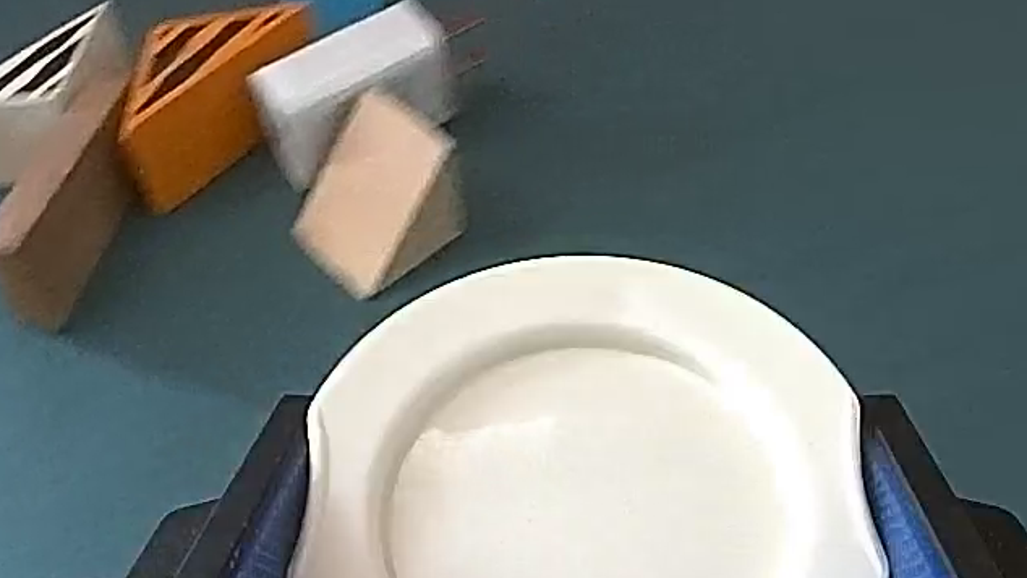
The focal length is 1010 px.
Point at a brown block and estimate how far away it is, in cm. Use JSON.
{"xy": [389, 201], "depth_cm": 21.6}
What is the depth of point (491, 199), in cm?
23.7
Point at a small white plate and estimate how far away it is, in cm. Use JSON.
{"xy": [587, 559], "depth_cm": 10.2}
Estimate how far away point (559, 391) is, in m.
0.116
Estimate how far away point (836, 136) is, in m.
0.250
